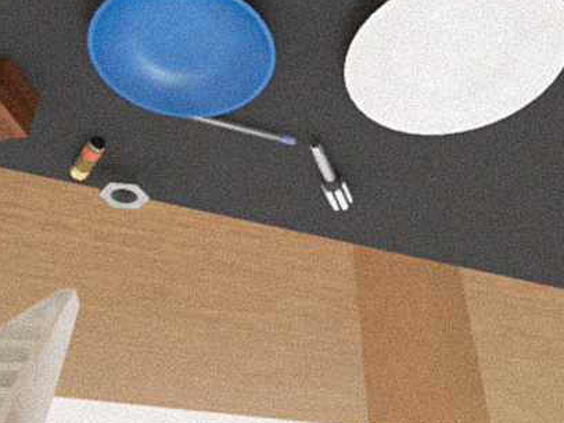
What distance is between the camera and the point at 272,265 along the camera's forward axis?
2765 mm

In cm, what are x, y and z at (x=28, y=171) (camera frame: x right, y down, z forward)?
(-22.7, -3.6, 54.3)

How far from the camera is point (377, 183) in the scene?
0.567 meters

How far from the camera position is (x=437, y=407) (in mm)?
1905

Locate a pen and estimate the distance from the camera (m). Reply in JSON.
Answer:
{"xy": [247, 128], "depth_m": 0.487}

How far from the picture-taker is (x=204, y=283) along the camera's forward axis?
291.4 centimetres

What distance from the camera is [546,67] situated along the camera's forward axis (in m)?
0.420

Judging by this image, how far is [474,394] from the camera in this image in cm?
192.4

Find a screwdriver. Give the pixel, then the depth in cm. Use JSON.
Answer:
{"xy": [331, 179], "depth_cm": 53.6}

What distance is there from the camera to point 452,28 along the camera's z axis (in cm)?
40.6

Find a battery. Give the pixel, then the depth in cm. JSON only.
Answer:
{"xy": [87, 157], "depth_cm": 50.4}

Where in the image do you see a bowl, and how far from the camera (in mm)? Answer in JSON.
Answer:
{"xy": [180, 47], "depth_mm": 417}

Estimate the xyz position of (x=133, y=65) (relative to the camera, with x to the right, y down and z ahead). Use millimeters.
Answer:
(-104, -102, 424)

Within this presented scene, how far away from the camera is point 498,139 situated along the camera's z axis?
514 mm

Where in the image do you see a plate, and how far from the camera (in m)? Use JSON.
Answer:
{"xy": [459, 52], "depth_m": 0.424}
